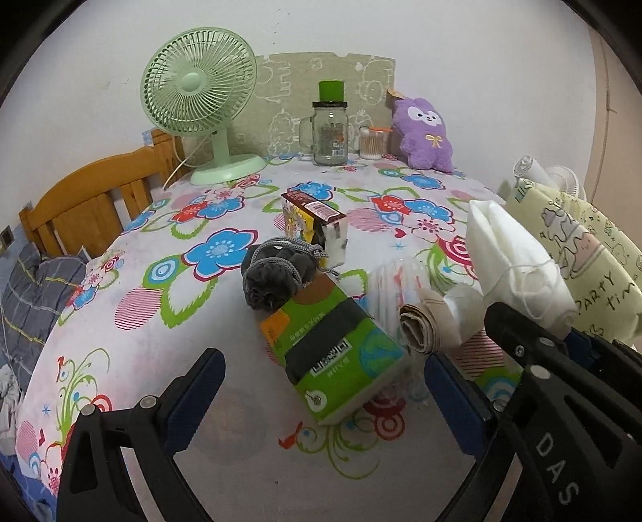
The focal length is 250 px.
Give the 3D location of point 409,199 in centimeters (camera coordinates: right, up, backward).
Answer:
(12.5, 11.9, -33.4)

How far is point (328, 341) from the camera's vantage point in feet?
0.388

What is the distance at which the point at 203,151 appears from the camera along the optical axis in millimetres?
523

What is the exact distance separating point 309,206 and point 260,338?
111mm

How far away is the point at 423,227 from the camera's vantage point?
27.1 cm

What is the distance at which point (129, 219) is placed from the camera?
1.908 ft

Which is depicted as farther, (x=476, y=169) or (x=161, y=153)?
(x=476, y=169)

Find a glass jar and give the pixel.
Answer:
[330, 132]

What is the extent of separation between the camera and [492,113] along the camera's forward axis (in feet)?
1.610

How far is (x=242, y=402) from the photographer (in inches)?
4.87

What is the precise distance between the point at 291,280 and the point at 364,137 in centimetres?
48.5

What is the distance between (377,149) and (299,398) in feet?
1.814

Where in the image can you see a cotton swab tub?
[373,142]

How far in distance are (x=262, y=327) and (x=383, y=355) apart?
0.244 feet

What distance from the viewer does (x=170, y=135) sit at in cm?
44.0

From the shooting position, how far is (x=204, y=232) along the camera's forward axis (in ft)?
0.890

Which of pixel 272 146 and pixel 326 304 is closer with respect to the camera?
pixel 326 304

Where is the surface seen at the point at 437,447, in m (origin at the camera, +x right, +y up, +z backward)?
(0.061, -0.089, -0.100)

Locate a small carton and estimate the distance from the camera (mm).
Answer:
(317, 224), 186 mm

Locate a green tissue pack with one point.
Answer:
(329,349)

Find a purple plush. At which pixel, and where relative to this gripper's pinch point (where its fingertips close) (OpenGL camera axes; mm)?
(425,132), offset (227, 365, -313)

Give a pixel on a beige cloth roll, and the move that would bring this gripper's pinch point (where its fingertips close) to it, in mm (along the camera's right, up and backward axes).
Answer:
[425, 325], offset (48, 14, 23)

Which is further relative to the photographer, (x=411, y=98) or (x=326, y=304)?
(x=411, y=98)
